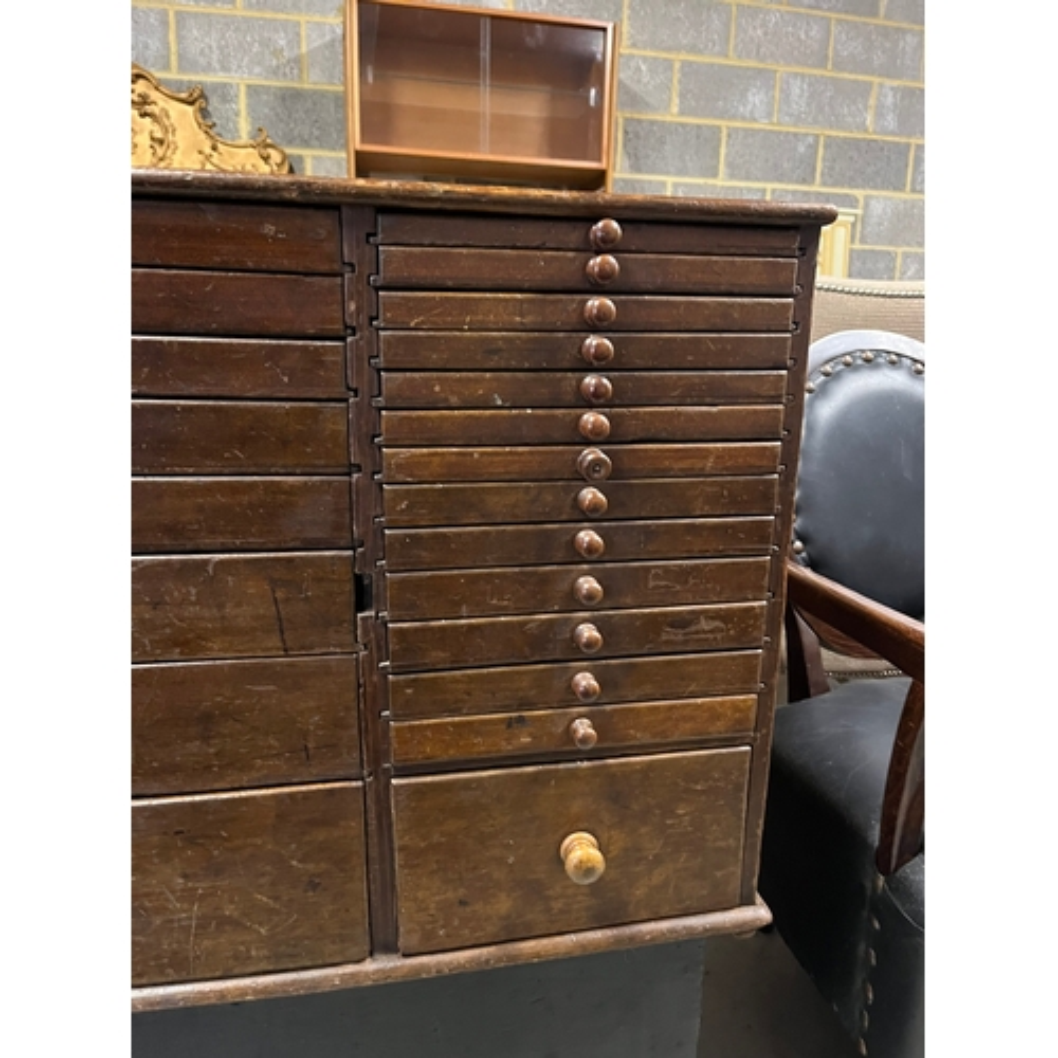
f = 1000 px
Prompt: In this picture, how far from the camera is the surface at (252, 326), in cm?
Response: 91.3 cm

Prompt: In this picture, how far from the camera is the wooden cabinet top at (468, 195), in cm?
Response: 90.8 cm

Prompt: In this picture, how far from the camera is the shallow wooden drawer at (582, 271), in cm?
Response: 95.2 cm

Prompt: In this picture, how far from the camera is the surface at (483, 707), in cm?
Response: 100.9 cm

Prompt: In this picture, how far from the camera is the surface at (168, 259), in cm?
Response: 89.2 cm

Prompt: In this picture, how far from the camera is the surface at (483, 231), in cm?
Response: 93.1 cm

